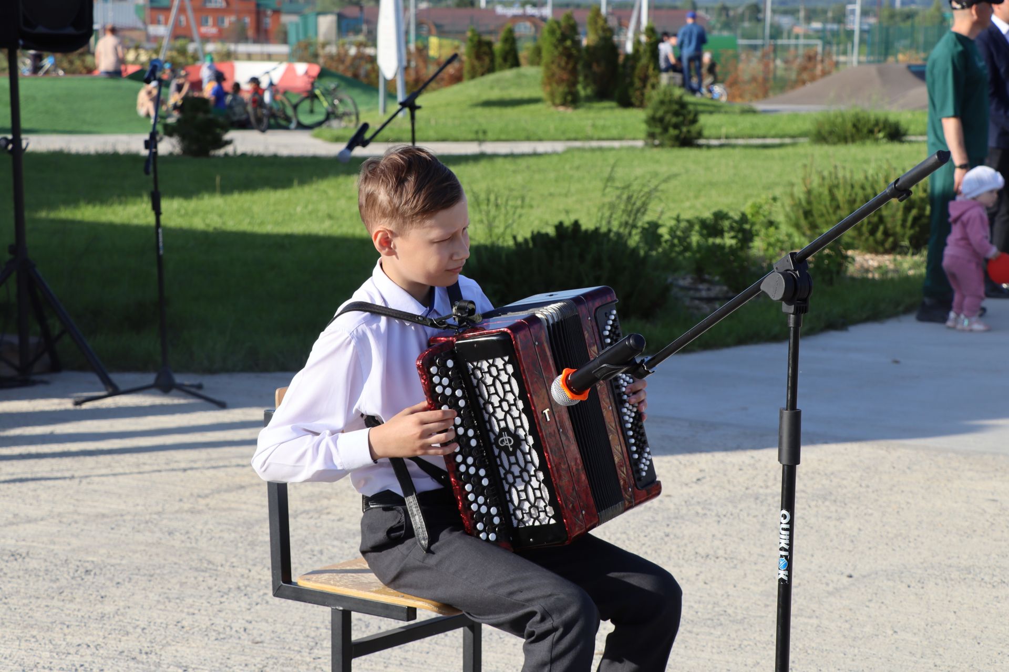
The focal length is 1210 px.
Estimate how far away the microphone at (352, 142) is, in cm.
666.8
